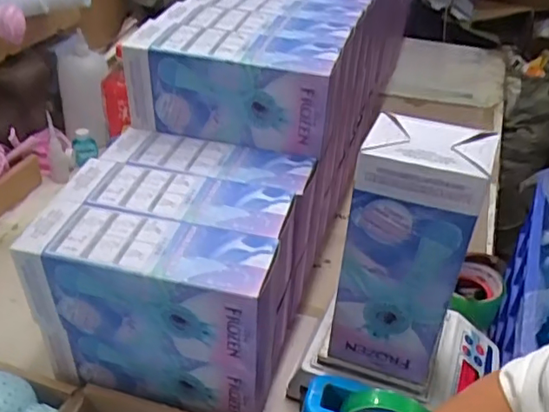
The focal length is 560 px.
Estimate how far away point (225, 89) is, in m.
0.658
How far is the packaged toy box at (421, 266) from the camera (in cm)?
56.3
